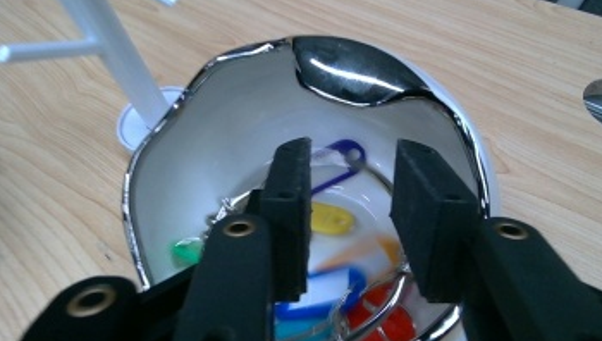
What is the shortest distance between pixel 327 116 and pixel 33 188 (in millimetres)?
209

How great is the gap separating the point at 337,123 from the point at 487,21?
0.19 metres

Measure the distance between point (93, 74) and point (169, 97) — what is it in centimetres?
9.1

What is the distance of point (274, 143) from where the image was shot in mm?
193

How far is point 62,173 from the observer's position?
0.860ft

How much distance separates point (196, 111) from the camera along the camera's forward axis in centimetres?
16.0

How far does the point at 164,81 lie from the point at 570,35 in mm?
315

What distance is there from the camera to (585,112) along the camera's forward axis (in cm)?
23.2

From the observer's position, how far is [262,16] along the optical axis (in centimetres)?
32.4

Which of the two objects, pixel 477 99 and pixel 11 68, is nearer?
pixel 477 99

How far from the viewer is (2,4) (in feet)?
1.26

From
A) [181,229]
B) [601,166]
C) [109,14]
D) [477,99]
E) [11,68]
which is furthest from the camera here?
[11,68]

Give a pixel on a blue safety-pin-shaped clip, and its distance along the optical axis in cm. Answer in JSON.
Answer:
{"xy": [337, 162], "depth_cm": 19.4}

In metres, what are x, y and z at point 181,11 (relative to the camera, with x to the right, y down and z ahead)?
(-0.109, -0.146, 0.342)

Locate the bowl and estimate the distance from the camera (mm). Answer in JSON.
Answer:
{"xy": [217, 136], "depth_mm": 176}

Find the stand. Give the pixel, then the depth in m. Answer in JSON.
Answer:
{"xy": [100, 33], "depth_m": 0.190}

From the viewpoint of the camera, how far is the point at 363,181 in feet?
0.64

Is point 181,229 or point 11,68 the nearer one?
point 181,229

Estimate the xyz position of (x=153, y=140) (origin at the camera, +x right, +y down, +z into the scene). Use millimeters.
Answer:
(-58, -12, 152)

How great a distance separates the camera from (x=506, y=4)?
0.965 ft
